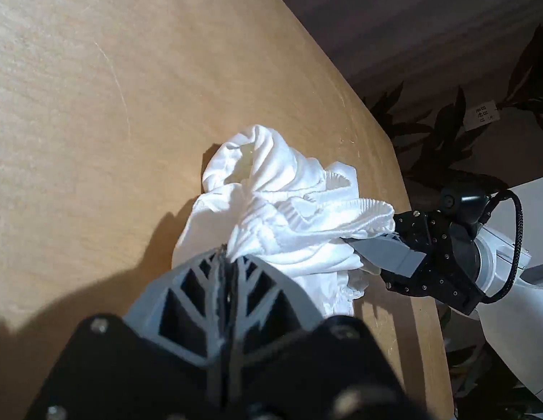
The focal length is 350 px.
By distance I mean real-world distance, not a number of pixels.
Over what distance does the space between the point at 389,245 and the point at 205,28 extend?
224 mm

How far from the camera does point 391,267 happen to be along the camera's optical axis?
301 millimetres

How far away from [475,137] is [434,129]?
155 mm

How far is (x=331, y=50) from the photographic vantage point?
1210mm

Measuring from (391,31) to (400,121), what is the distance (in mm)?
360

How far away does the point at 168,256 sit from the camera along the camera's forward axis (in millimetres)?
166

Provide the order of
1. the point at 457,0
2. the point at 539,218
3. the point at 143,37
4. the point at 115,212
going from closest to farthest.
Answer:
the point at 115,212, the point at 143,37, the point at 539,218, the point at 457,0

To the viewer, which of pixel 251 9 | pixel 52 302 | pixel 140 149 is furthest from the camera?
pixel 251 9

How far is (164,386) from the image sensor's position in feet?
0.212

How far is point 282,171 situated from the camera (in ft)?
0.596

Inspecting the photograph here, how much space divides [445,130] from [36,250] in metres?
1.388

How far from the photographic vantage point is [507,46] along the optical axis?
123.5 centimetres

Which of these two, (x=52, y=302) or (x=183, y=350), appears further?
(x=52, y=302)

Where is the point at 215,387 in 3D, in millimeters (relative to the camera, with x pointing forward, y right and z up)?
(72, -11, -36)

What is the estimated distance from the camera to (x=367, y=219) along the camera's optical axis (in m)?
0.194

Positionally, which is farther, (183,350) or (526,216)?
(526,216)

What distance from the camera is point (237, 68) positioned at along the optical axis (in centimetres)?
28.2

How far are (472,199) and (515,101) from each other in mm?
1145

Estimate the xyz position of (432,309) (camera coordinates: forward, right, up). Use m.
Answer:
(0.693, 0.310, -0.194)

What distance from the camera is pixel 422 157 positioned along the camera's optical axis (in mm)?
1350

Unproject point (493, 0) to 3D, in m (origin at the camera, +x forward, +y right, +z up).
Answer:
(1.054, 0.772, 0.686)

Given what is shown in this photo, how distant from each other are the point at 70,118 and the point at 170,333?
0.102 metres

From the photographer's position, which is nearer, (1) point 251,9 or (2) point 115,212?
(2) point 115,212
